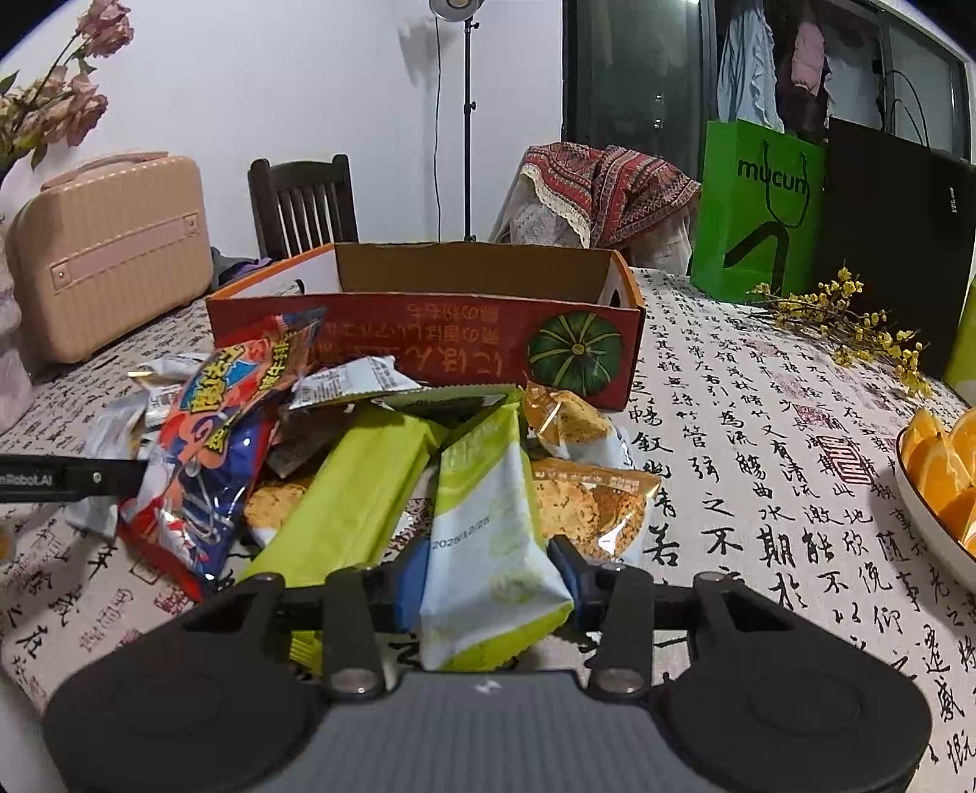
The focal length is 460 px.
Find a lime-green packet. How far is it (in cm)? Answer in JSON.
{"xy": [354, 501], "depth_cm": 17.4}
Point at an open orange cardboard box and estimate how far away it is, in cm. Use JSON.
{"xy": [427, 342], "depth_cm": 28.9}
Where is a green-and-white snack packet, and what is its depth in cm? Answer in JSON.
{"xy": [488, 519], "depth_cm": 13.8}
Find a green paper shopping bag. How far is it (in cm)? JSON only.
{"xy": [763, 214], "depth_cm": 48.4}
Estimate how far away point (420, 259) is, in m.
0.477
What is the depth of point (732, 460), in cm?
24.8
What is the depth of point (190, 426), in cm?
19.7
